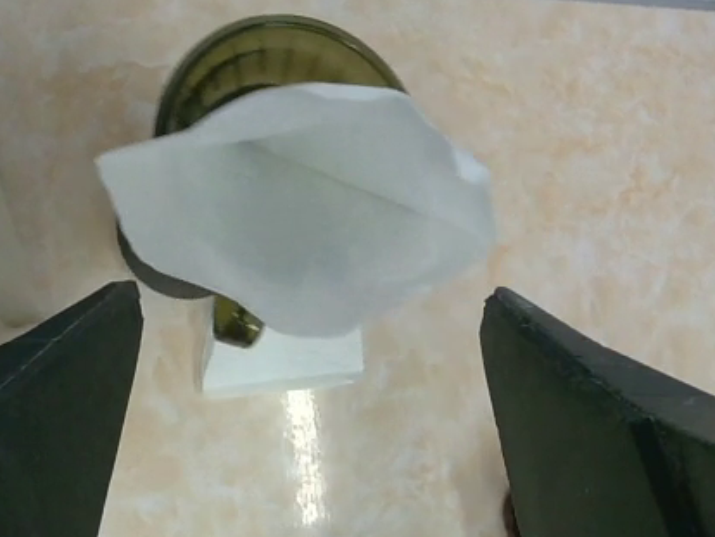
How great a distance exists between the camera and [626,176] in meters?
0.60

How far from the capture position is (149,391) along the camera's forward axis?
0.41 m

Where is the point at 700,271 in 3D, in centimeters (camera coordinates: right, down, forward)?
(30.4, 0.2, 62.6)

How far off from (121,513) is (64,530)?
0.33m

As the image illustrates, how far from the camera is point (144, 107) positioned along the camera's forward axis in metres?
0.42

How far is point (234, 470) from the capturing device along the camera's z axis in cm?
43.5

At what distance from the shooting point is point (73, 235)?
40.1 centimetres

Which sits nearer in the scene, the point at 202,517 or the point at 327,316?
the point at 327,316

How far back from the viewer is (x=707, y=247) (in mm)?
633

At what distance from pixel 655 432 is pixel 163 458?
38.4 cm

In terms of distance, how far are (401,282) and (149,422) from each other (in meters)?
0.25

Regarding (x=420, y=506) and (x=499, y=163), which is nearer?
(x=420, y=506)

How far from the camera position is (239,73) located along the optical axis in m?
0.25

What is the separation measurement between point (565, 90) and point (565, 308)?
18.4 centimetres

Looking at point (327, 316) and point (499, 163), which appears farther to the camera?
point (499, 163)

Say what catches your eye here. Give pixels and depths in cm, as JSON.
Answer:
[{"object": "white coffee filter", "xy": [294, 209], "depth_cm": 24.5}, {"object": "olive-green dripper", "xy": [259, 54], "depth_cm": 25.3}]

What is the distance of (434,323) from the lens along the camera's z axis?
506mm

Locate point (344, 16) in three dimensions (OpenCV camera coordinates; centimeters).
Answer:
(-1.0, -18.9, 49.3)
